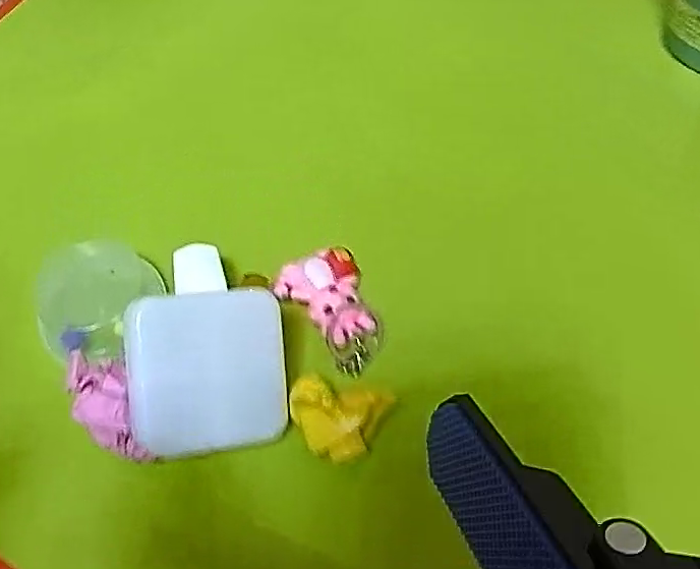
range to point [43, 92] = 36.3 centimetres
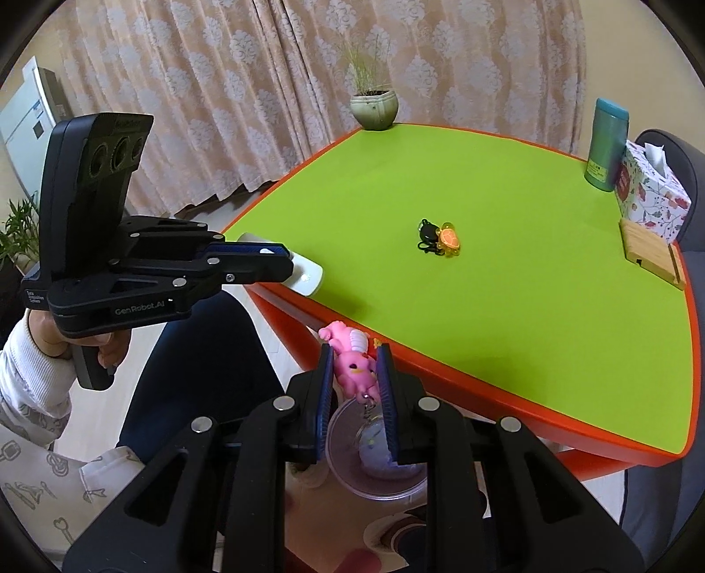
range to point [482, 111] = 90.1 centimetres
